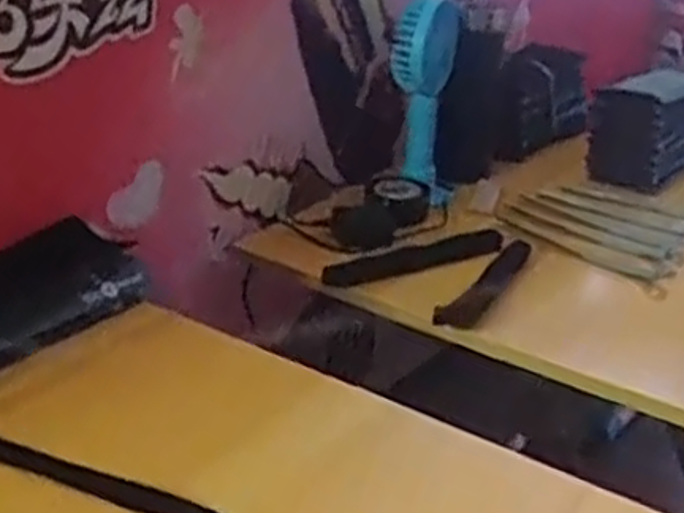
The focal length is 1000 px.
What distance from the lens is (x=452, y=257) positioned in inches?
39.21

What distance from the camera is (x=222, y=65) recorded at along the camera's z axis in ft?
3.118

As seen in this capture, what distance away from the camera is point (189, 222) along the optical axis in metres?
1.007

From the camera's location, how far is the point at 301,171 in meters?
1.087

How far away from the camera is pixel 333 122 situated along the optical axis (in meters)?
1.100

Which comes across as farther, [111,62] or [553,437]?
[553,437]

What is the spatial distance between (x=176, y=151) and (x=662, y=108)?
0.627m

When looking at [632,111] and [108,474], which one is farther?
[632,111]

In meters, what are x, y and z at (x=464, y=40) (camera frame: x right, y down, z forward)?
(0.135, -0.237, 1.089)

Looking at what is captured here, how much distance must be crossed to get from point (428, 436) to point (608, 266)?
46.2cm

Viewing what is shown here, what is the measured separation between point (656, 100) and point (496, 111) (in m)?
0.195

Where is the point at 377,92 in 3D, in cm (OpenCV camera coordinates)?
(4.1, -18.7, 113.5)

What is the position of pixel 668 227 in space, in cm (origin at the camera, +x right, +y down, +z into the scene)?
(37.5, -3.4, 113.5)

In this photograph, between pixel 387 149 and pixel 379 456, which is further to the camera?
pixel 387 149

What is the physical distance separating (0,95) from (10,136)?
0.042 meters

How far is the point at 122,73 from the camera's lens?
0.860 meters

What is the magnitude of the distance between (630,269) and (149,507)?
0.611 metres

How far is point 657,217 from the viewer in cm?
116.1

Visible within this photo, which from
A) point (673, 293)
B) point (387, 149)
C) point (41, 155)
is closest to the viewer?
point (41, 155)

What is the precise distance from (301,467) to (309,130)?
545 mm

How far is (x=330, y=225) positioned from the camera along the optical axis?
3.410ft

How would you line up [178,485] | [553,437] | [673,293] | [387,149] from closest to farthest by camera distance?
[178,485], [673,293], [387,149], [553,437]

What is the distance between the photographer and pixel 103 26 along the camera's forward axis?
0.805 metres
